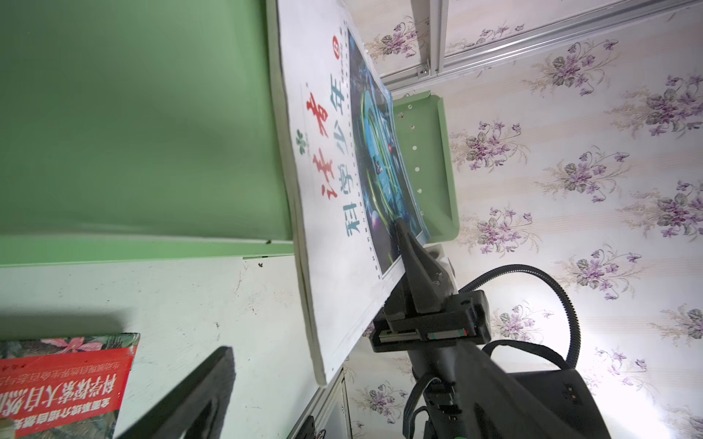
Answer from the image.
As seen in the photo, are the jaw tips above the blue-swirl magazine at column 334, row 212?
No.
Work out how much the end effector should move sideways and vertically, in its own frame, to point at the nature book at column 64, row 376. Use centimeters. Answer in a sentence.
In the end effector's frame, pointing the fingers straight at the nature book at column 64, row 376 calls for a shift of 23.6 centimeters to the left and 11.6 centimeters down.
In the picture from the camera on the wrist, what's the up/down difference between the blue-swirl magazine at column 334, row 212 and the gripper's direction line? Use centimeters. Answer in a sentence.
In the wrist camera image, the vertical offset of the blue-swirl magazine at column 334, row 212 from the gripper's pointing line is 3.3 centimeters up.
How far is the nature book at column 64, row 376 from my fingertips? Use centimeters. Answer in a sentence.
The straight-line distance between the gripper tips and the nature book at column 64, row 376 is 27.0 centimeters.
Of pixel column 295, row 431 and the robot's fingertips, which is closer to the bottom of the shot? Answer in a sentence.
Pixel column 295, row 431 is closer to the bottom edge than the robot's fingertips.
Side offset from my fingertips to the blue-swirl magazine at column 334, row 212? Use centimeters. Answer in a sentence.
To line the gripper up with the blue-swirl magazine at column 334, row 212, it needs to move 0.7 centimeters to the left.
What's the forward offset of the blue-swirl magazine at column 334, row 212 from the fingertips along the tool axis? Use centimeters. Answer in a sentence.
The axial distance from the jaws to the blue-swirl magazine at column 334, row 212 is 5.1 centimeters.
